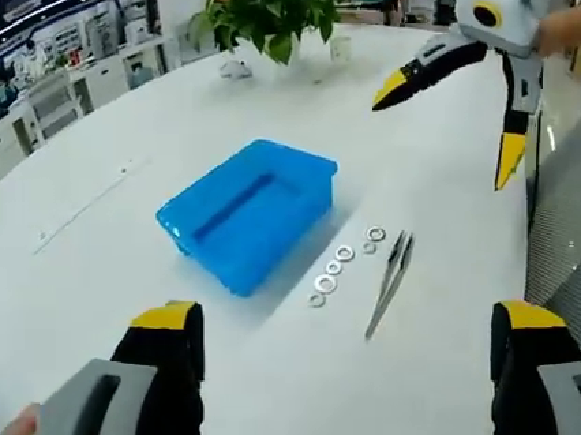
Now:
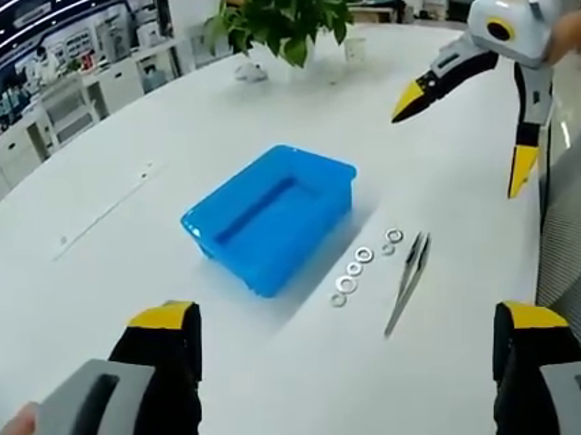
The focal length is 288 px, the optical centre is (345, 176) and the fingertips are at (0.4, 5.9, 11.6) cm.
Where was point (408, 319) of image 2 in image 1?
[391, 320]
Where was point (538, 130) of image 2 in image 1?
[527, 118]
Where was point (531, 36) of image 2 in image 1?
[519, 22]
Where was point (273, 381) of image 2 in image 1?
[250, 383]
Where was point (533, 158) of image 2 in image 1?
[522, 151]
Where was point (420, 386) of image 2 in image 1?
[404, 390]
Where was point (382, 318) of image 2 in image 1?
[363, 319]
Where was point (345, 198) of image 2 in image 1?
[325, 194]
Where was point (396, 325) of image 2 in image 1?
[377, 326]
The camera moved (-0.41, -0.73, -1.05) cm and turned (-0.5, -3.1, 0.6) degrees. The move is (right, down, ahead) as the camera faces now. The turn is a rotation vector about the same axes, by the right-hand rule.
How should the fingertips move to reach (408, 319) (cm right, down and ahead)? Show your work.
Same point in image 1: (391, 320)
Lens distortion: too large to triangulate
Estimated depth ≈ 22.7 cm
Right of the camera ≈ 5.6 cm
Down from the camera ≈ 12.5 cm
Offset = (right, down, depth) - fingertips = (5.6, 12.5, 22.7) - (0.4, 5.9, 11.6) = (5.2, 6.6, 11.1) cm
Would closing now pinch that exact spot? no
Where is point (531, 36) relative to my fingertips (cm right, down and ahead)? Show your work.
Same point in image 1: (519, 22)
Lens distortion: too large to triangulate
Estimated depth ≈ 18.3 cm
Right of the camera ≈ 15.6 cm
Down from the camera ≈ -11.8 cm
Offset = (right, down, depth) - fingertips = (15.6, -11.8, 18.3) - (0.4, 5.9, 11.6) = (15.2, -17.7, 6.7) cm
Would closing now pinch that exact spot? no
